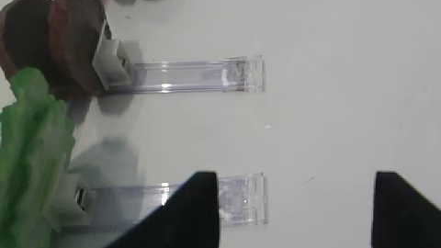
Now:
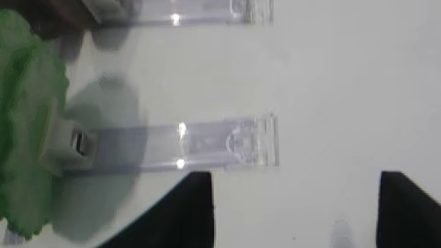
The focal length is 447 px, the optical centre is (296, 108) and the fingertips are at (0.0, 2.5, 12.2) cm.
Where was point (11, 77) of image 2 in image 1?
[32, 126]
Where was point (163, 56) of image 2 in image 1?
[163, 120]
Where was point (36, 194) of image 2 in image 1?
[38, 242]
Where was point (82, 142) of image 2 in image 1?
[83, 198]
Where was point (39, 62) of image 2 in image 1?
[54, 117]
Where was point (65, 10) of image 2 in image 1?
[78, 75]
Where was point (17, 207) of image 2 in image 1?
out of view
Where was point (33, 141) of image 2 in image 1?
[41, 191]
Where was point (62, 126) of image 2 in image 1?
[68, 179]
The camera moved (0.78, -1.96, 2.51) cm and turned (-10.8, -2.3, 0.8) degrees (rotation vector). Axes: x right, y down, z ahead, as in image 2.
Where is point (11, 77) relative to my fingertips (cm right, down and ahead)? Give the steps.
Match in image 1: (32, 126)
Lens distortion: small
Without the rotation = (32, 126) rotated by (10.8, 2.3, -0.8) degrees = (53, 45)
Disparity in x = 53 - 11 = 42 px
Pixels from centre = 53 - 296 = -243 px
Depth = (focal length · move right - pixels from centre · move ahead) / disparity = (447 · 0.78 - (-243) · 2.51) / 42 = (348.66 - (-609.93)) / 42 = 958.59 / 42 = 22.8 cm
Right of the camera ≈ -14.3 cm
Down from the camera ≈ -1.6 cm
Offset = (right, down, depth) - fingertips = (-14.3, -1.6, 22.8) - (0.0, 2.5, 12.2) = (-14.3, -4.1, 10.6) cm
Is that point where the fingertips would close? no
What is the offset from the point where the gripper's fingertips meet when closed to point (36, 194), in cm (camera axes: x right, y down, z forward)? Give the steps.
Match in image 1: (38, 242)
Lens distortion: small
Without the rotation = (38, 242) rotated by (10.8, 2.3, -0.8) degrees = (72, 155)
Disparity in y = 155 - 194 = -39 px
Pixels from centre = 155 - 108 = 47 px
Depth = (focal length · move down - pixels from centre · move ahead) / disparity = (447 · (-1.96) - 47 · 2.51) / (-39) = (-876.12 - 117.97) / (-39) = -994.09 / (-39) = 25.5 cm
Right of the camera = (x - centre x) · depth / focal length = (36 - 296) · 25.5 / 447 = -14.8 cm
Down from the camera = (y - centre y) · depth / focal length = (194 - 108) · 25.5 / 447 = 4.9 cm
Offset = (right, down, depth) - fingertips = (-14.8, 4.9, 25.5) - (0.0, 2.5, 12.2) = (-14.8, 2.4, 13.3) cm
Is that point where the fingertips would close? no
